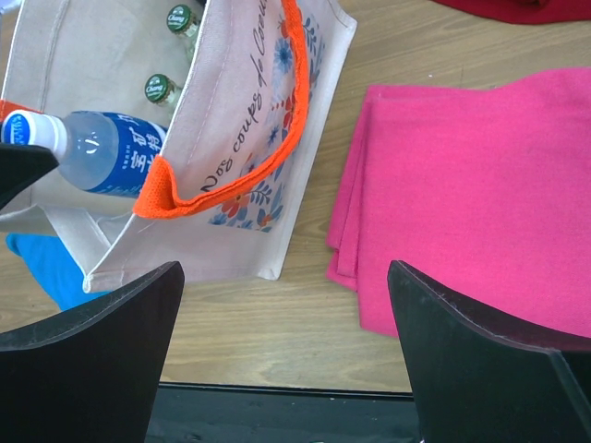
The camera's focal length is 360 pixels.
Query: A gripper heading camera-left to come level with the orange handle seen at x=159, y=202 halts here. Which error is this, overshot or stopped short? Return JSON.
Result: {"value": "stopped short"}
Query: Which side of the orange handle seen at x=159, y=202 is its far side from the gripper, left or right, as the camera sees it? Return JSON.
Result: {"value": "left"}
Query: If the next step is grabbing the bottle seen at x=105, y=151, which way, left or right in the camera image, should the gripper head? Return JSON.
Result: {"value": "left"}
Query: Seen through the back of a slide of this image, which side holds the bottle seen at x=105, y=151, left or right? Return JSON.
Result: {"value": "right"}
